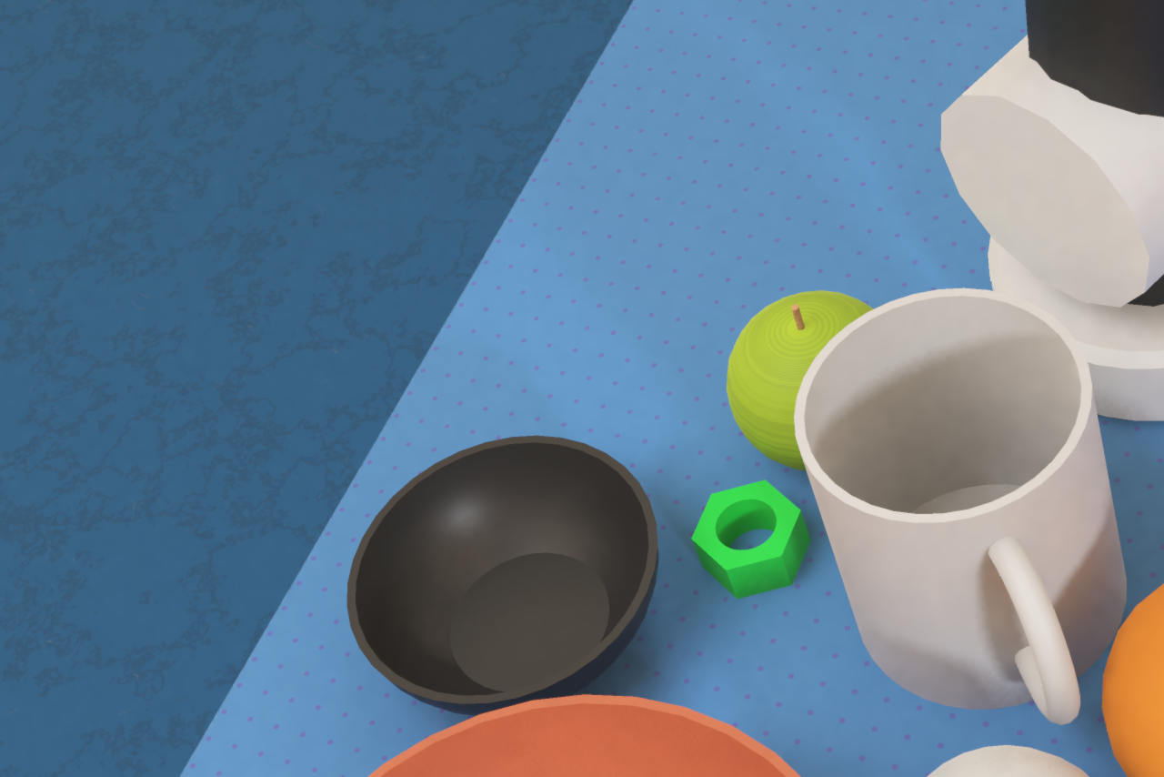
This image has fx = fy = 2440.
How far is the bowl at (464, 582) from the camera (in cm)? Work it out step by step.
Real size ≈ 10.4 cm
Endpoints: (347, 607), (657, 541)
Size in the image = √((657 − 347)² + (607 − 541)²) = 317 px
Distance = focal length × real size ÷ size in the image = 2440 × 10.4 ÷ 317 = 80.1 cm
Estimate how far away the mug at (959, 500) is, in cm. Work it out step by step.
Real size ≈ 13.0 cm
Endpoints: (922, 292), (996, 707)
Size in the image = √((996 − 922)² + (707 − 292)²) = 422 px
Distance = focal length × real size ÷ size in the image = 2440 × 13.0 ÷ 422 = 75.2 cm
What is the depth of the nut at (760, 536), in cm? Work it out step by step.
Real size ≈ 3.6 cm
Endpoints: (698, 553), (805, 525)
Size in the image = √((805 − 698)² + (553 − 525)²) = 111 px
Distance = focal length × real size ÷ size in the image = 2440 × 3.6 ÷ 111 = 79.1 cm
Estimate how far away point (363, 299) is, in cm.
203.6
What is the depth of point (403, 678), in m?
0.77
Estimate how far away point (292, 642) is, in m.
0.84
